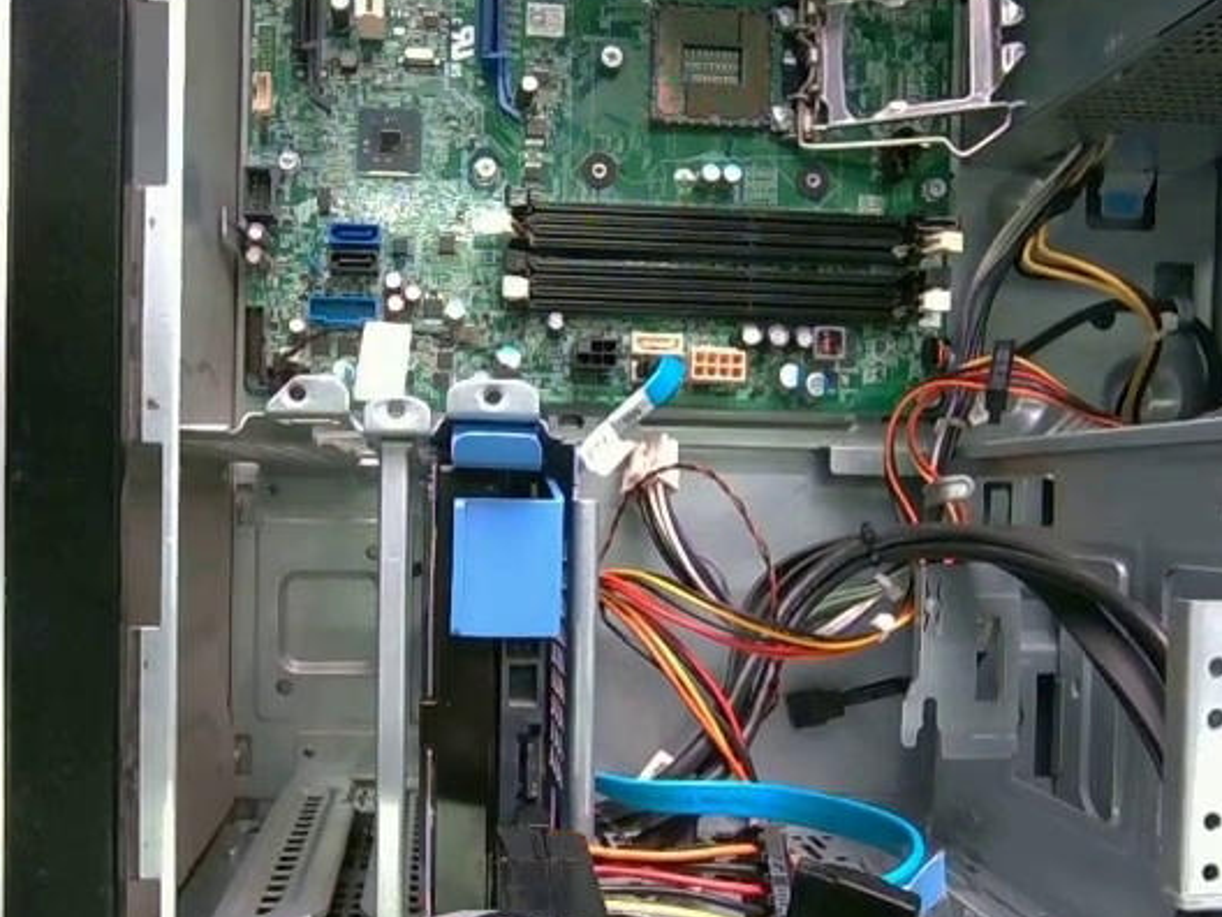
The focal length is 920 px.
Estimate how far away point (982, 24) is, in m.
0.299
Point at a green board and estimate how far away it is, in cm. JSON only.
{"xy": [572, 5], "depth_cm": 31.5}
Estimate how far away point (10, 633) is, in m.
0.153
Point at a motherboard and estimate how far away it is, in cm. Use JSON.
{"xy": [526, 160], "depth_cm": 31.3}
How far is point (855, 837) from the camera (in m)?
0.189
